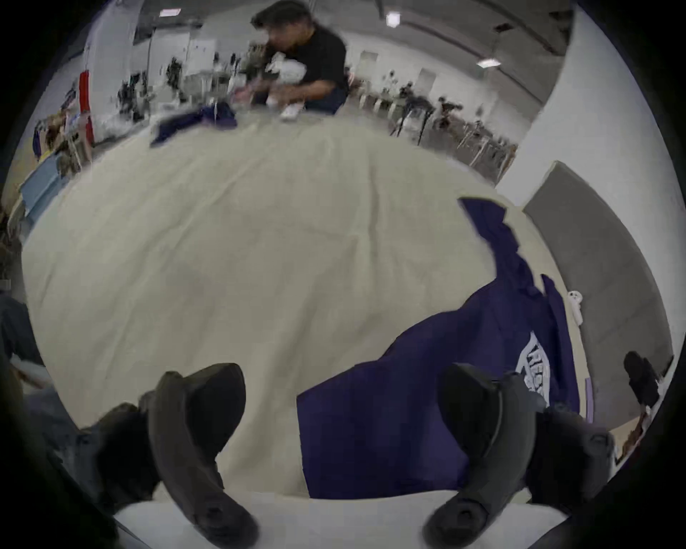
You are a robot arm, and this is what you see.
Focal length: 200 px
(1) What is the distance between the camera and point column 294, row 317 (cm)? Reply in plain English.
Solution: Point column 294, row 317 has a depth from the camera of 19.8 centimetres.
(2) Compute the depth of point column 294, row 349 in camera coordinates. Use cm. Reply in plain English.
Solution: The z-distance from the camera to point column 294, row 349 is 18.1 centimetres.
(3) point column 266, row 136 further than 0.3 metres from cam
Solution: yes
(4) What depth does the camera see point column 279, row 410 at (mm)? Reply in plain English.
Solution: Point column 279, row 410 appears at a camera distance of 144 millimetres.
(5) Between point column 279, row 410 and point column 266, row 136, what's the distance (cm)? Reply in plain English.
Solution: Taking depth into account, point column 279, row 410 and point column 266, row 136 are 59.6 centimetres apart.
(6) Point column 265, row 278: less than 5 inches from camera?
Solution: no
